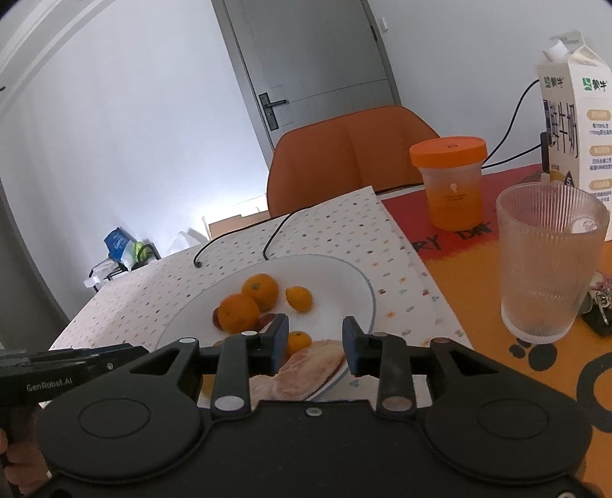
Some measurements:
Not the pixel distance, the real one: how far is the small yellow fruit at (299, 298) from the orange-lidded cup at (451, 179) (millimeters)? Approximately 216mm.
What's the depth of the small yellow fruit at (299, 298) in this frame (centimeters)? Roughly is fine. 26cm.
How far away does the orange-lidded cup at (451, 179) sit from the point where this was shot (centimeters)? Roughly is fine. Estimated at 30cm.
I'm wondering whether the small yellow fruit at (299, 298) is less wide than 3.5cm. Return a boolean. true
